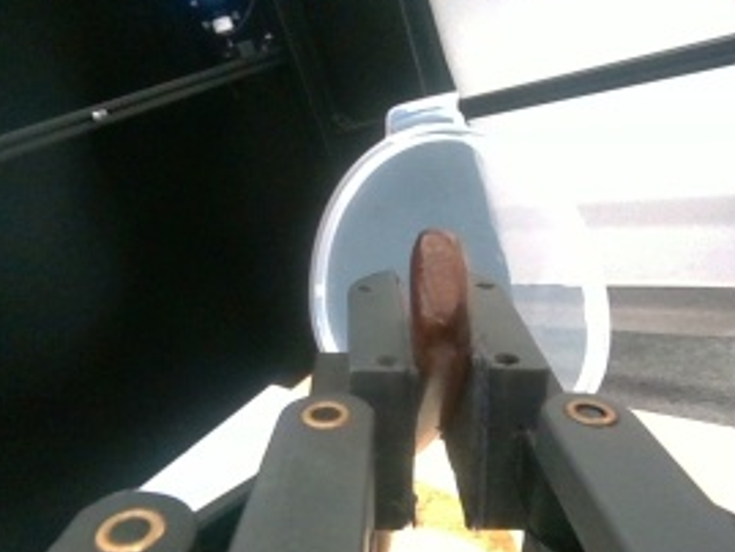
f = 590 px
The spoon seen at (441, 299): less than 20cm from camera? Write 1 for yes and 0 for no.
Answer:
1
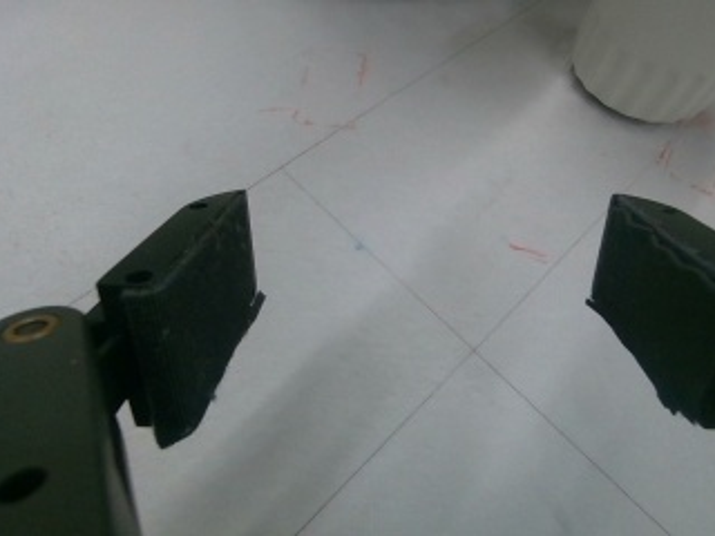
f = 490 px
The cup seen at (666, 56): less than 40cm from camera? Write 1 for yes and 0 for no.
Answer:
1
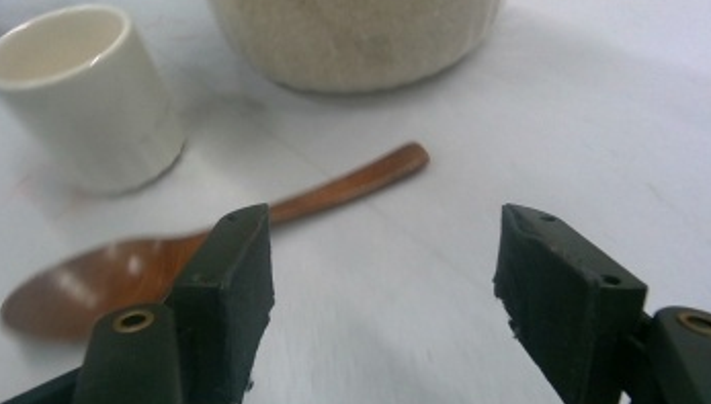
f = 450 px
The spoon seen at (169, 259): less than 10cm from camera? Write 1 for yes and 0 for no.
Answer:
0
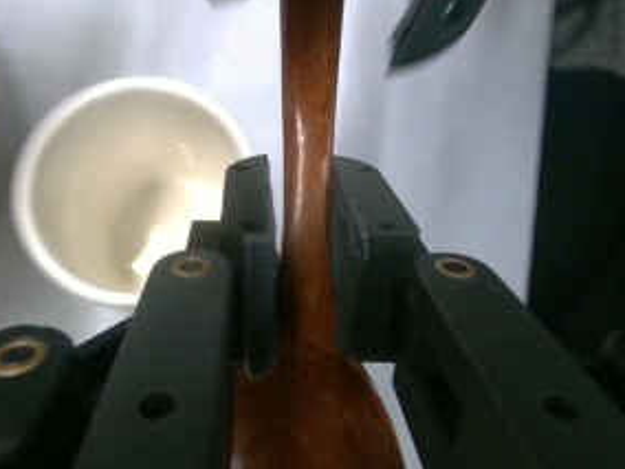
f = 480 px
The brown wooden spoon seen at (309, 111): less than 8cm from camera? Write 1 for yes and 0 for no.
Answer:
0
